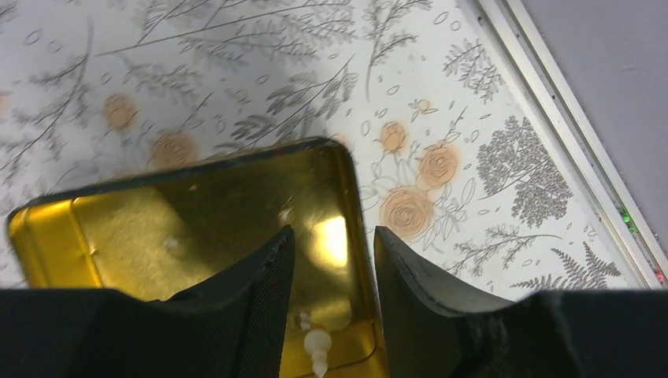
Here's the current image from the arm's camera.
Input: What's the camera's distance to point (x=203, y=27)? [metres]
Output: 0.203 m
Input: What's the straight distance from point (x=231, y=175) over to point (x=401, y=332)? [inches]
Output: 6.4 in
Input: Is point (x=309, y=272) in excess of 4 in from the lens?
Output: yes
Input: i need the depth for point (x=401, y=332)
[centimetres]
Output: 8.7 cm
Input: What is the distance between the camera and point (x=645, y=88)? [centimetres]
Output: 21.4 cm
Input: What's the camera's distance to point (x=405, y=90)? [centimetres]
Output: 22.6 cm
